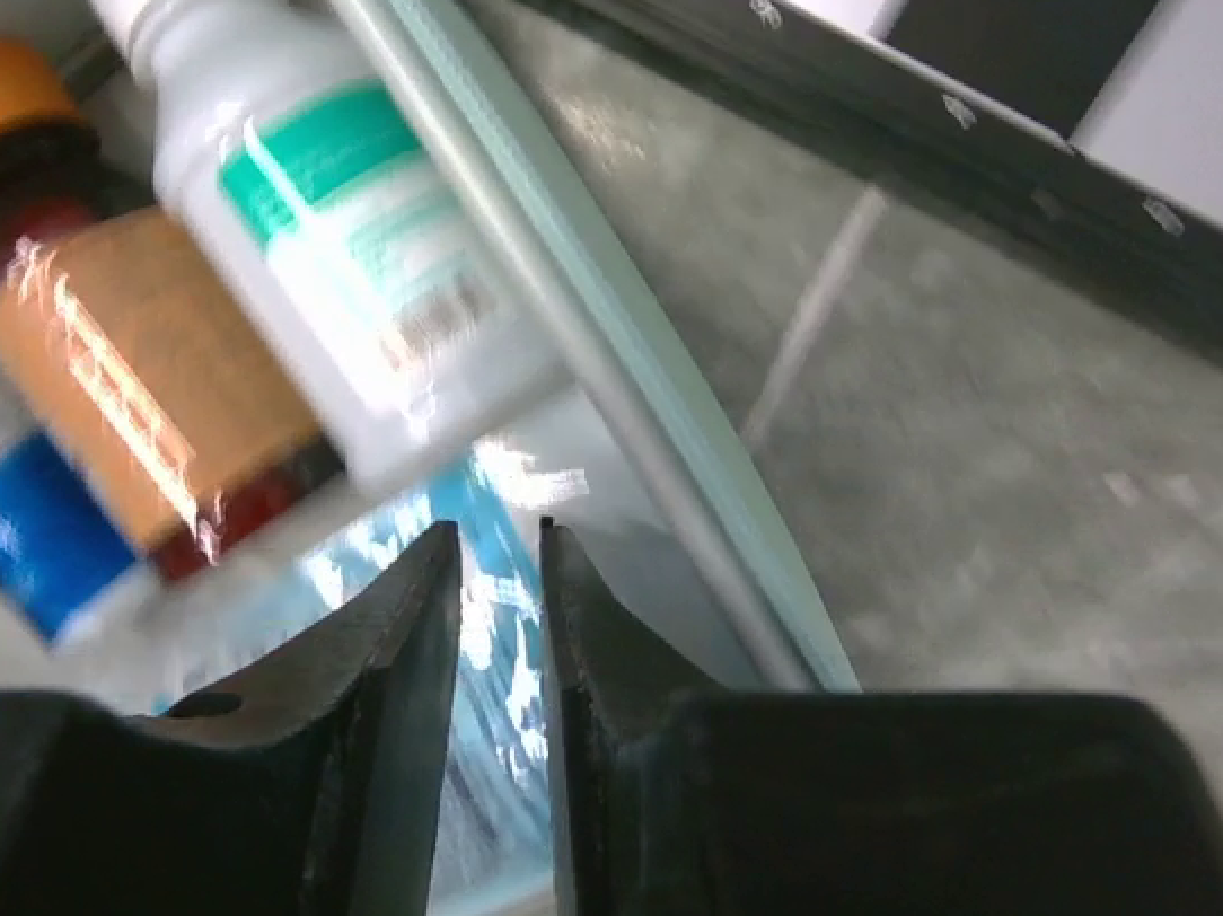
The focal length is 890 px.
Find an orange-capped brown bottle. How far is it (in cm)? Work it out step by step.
Location: (98, 305)
Endpoints: (0, 360), (179, 231)
Size in pixels = √((179 - 0)² + (360 - 231)²) = 221 px
Actual size ≈ 3.8 cm
Distance = focal length · actual size / size in pixels = 890 · 3.8 / 221 = 15.3 cm
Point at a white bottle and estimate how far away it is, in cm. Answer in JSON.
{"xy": [294, 170], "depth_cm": 13.3}
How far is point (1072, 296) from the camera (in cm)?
16.6
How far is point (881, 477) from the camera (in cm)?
17.9
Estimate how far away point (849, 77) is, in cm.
14.6
